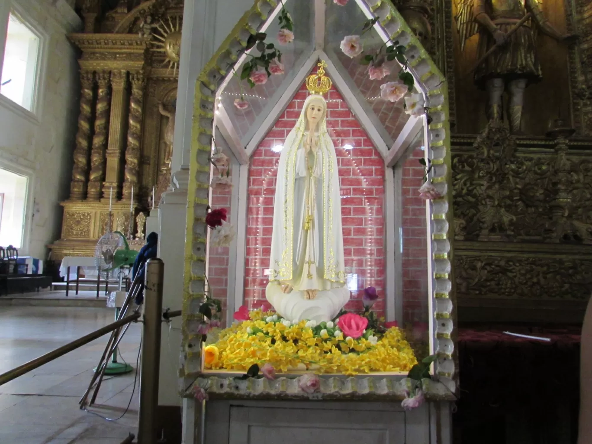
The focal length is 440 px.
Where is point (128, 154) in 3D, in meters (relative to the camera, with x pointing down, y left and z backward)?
(-1.64, 4.04, -10.63)

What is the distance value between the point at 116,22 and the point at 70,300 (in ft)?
24.0

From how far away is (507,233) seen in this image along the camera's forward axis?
9.55ft

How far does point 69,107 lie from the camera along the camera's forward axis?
1106 centimetres

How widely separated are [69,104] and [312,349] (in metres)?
11.3

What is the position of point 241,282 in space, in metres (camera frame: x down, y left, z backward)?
(0.36, 0.32, -2.57)

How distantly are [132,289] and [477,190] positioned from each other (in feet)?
7.59

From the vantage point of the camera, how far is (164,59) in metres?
11.1

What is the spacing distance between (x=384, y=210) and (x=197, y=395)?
1.55 meters

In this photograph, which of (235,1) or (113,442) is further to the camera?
(235,1)

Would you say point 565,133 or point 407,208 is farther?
point 565,133

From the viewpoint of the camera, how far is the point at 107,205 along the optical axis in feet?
33.5

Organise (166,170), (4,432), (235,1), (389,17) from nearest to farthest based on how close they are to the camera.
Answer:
(389,17) → (4,432) → (235,1) → (166,170)

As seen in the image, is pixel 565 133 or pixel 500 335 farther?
pixel 565 133

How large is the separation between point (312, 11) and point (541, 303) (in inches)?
88.2

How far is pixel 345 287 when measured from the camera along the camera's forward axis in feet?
8.60

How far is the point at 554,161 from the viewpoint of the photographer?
3059mm

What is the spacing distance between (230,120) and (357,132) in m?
0.89

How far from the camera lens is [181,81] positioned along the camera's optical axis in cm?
274

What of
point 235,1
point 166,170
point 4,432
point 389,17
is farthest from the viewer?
point 166,170

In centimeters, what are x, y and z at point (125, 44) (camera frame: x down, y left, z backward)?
(-433, 415, -1073)

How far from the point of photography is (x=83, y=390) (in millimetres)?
3016

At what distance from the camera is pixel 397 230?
2549mm
